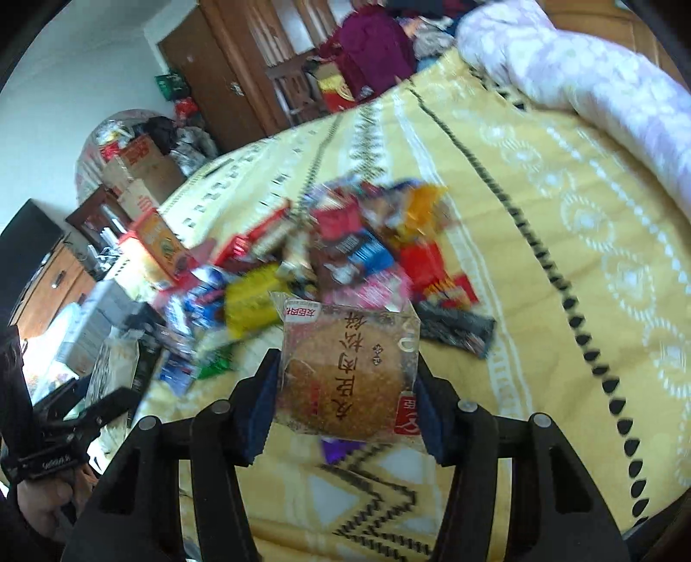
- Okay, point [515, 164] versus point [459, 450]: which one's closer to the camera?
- Point [459, 450].
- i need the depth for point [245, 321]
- 27 centimetres.
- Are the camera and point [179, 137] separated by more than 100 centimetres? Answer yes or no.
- Yes.
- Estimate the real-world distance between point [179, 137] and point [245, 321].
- 233 centimetres.
